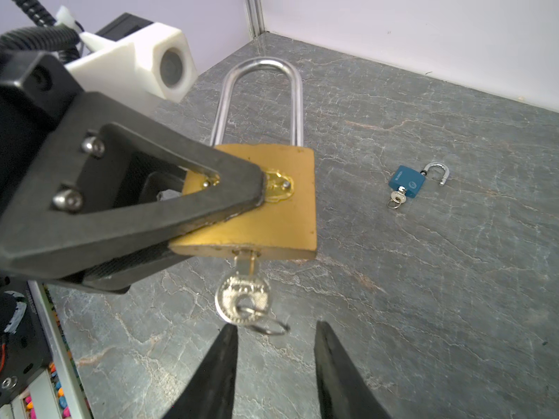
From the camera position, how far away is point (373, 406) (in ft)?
0.194

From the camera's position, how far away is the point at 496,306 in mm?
254

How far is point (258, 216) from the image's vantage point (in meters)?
0.090

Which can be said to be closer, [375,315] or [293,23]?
[375,315]

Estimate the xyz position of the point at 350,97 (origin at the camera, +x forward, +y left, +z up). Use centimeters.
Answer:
(46.3, -14.2, 20.8)

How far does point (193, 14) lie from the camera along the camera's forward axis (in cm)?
57.1

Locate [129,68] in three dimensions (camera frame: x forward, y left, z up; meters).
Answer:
(0.126, 0.083, 0.073)

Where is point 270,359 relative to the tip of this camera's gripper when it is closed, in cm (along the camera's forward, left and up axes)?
(16.0, 0.7, -10.2)

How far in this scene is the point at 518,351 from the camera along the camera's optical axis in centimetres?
23.3

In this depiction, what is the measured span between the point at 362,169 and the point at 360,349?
9.15 inches

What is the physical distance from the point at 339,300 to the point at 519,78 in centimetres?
47.6

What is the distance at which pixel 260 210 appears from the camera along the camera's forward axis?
0.298 feet

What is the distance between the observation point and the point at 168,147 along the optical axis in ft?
0.299

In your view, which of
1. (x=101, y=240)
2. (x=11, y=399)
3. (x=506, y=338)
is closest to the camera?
(x=101, y=240)

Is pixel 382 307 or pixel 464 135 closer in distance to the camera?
pixel 382 307

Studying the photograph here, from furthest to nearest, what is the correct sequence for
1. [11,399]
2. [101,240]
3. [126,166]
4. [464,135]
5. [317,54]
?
[317,54] → [464,135] → [11,399] → [126,166] → [101,240]

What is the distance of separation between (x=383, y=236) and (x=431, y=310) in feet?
0.294

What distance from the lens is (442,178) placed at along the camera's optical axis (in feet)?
1.085

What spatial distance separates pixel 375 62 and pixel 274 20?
0.341 meters

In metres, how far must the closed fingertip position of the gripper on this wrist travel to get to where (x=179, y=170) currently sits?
0.082

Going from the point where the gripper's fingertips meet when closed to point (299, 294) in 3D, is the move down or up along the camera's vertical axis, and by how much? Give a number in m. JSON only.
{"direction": "down", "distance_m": 0.048}

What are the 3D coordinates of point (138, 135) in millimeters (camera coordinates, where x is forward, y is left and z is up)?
(91, 55, 27)

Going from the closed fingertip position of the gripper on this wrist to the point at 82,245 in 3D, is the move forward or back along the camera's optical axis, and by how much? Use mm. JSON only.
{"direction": "back", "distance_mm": 23}

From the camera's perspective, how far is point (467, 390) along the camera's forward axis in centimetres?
22.4

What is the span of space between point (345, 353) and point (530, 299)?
0.302m

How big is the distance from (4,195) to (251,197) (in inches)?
3.17

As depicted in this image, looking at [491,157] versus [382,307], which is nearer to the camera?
[382,307]
